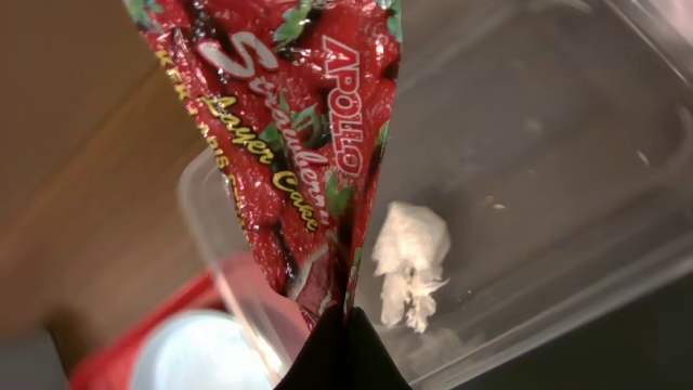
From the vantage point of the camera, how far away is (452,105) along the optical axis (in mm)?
276

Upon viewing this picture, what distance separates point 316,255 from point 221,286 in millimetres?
261

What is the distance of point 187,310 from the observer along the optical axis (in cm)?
33.1

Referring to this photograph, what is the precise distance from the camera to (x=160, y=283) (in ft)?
1.155

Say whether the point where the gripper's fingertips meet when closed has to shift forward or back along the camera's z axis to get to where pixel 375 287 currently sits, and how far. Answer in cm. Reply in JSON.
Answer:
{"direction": "forward", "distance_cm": 18.8}

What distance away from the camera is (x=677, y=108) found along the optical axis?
0.232 m

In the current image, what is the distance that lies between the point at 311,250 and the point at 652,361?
0.877 feet

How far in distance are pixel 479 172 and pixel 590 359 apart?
0.486 ft

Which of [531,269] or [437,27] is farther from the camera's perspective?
[437,27]

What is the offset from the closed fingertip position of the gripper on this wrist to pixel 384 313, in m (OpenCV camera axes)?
(0.033, 0.059, 0.180)

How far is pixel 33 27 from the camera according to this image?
0.317 m

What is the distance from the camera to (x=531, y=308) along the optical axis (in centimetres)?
25.2

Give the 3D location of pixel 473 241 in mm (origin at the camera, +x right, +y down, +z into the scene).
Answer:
(99, 36, 266)

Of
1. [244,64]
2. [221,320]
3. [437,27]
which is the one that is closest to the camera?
[244,64]

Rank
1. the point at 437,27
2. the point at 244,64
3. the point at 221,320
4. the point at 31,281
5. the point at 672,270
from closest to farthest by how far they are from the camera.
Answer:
the point at 244,64 → the point at 672,270 → the point at 437,27 → the point at 221,320 → the point at 31,281

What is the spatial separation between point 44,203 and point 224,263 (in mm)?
261

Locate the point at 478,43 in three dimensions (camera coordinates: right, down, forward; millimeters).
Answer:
(105, -117, 272)

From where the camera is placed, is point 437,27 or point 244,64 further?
point 437,27

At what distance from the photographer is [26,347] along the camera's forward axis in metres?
0.368

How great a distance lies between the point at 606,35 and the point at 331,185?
0.270 metres

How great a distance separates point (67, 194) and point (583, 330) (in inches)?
20.35

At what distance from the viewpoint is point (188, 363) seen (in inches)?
12.90

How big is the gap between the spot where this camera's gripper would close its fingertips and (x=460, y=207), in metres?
0.199

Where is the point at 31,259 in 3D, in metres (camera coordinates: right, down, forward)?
(-0.367, 0.077, 0.410)

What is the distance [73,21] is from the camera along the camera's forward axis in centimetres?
32.0

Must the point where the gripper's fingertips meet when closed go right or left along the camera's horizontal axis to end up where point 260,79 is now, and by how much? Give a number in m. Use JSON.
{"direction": "left", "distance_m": 0.019}
